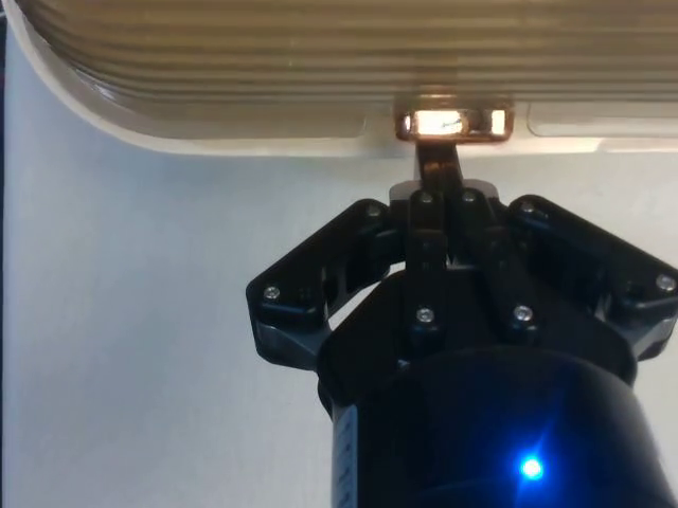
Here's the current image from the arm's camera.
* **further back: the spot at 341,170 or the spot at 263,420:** the spot at 263,420
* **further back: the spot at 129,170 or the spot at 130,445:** the spot at 130,445
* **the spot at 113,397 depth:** 0.493 m
